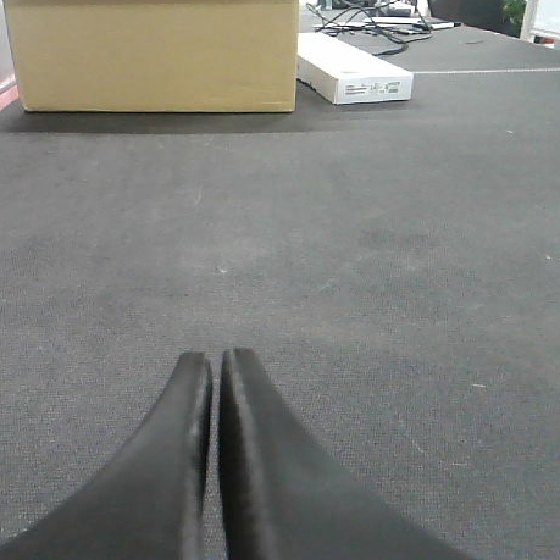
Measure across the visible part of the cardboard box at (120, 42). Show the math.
Actual size ≈ 43.4 cm
Edge pixels: (11, 42), (295, 42)
Size in pixels = 295 - 11 = 284 px
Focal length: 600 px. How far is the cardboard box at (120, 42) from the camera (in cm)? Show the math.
Depth = focal length · actual size / size in pixels = 600 · 43.4 / 284 = 91.7 cm
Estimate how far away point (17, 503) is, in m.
0.291
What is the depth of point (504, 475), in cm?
30.2
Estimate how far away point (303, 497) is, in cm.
7.0
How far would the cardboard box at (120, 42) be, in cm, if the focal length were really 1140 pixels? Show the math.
Depth = focal length · actual size / size in pixels = 1140 · 43.4 / 284 = 174.2 cm
